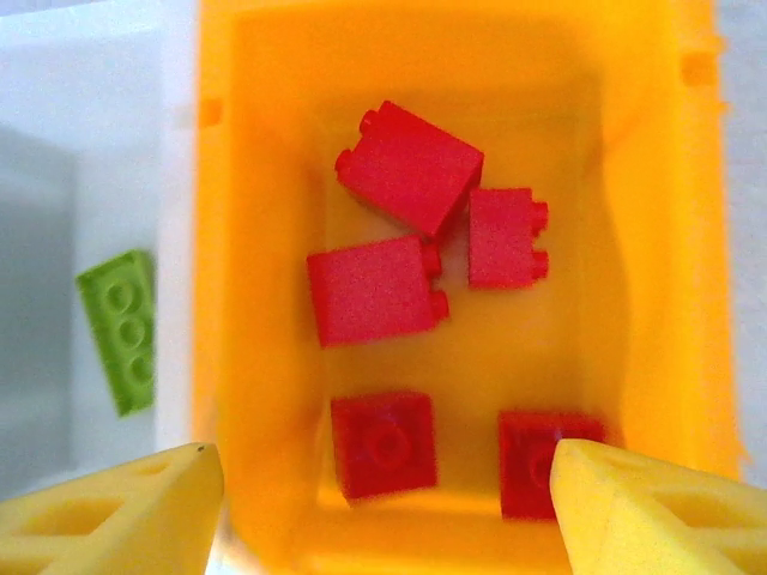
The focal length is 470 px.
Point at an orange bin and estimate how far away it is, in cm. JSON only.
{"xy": [587, 98], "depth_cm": 15.9}
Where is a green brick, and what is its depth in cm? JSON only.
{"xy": [115, 288], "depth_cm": 19.8}
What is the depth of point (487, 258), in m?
0.149
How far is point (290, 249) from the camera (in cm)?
15.4
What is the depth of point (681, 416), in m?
0.099
